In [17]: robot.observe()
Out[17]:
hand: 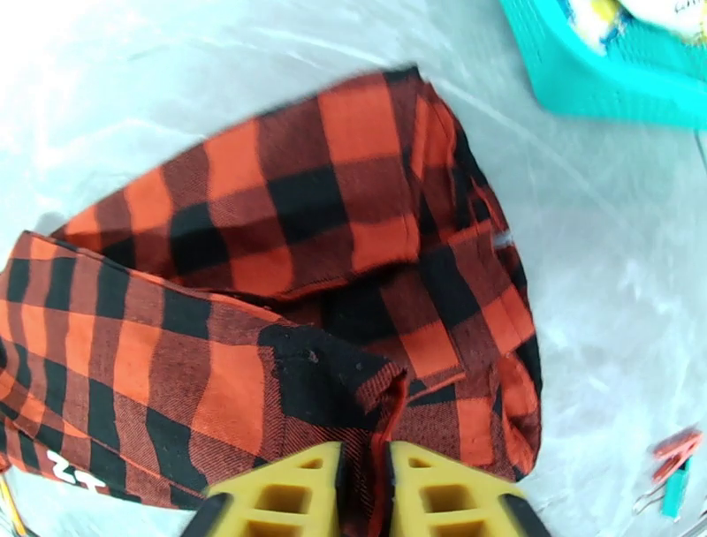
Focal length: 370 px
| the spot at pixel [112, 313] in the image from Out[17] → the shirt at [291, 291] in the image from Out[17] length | 11.6cm. |
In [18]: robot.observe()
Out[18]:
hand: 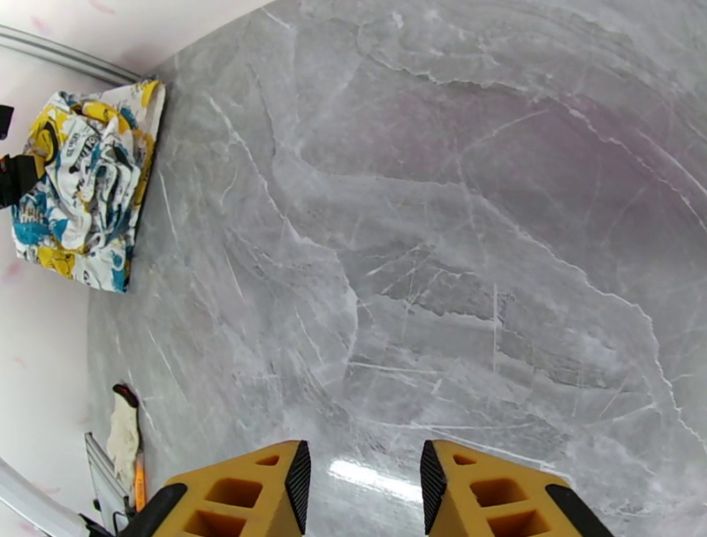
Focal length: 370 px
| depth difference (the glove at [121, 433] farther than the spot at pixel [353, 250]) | 15.4cm. |
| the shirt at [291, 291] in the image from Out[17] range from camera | 19.6cm. |
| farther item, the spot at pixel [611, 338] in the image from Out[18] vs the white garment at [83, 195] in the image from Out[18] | The white garment at [83, 195] in the image from Out[18]. |
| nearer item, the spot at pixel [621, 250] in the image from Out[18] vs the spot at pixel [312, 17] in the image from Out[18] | The spot at pixel [621, 250] in the image from Out[18]. |
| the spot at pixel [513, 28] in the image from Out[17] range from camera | 20.0cm. |
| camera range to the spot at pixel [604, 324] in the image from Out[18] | 17.3cm. |
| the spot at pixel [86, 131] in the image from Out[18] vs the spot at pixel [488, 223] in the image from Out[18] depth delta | 14.0cm. |
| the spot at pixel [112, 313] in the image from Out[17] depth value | 18.7cm. |
